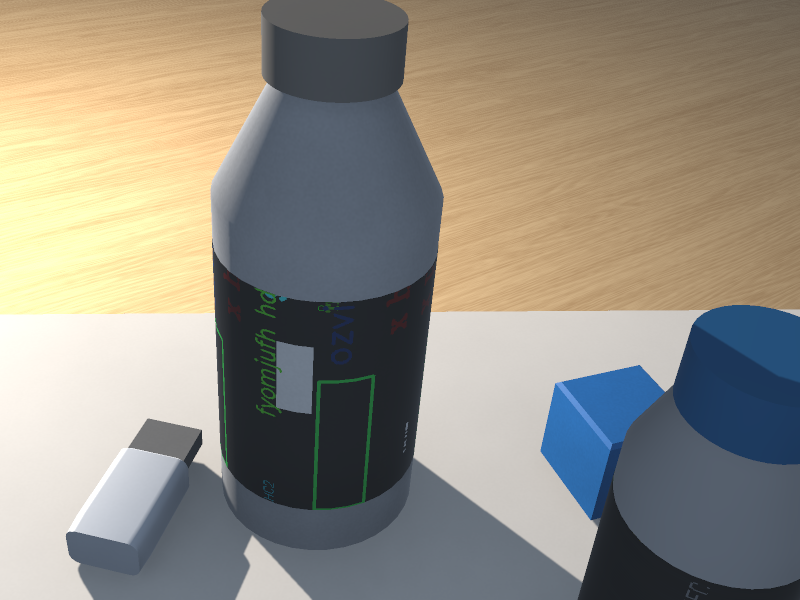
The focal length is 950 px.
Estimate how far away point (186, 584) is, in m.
0.23
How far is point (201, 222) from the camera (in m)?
1.00
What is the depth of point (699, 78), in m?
1.48
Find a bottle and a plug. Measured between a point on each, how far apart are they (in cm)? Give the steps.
Bottle: pixel (323, 279), depth ~ 19.8 cm
Plug: pixel (135, 499), depth ~ 24.0 cm
Gap across the image ~ 7.5 cm
Depth gap = 24.0 - 19.8 = 4.2 cm
Total distance = sqrt(gap across the image**2 + depth gap**2) = sqrt(7.5**2 + 4.2**2) = 8.6 cm
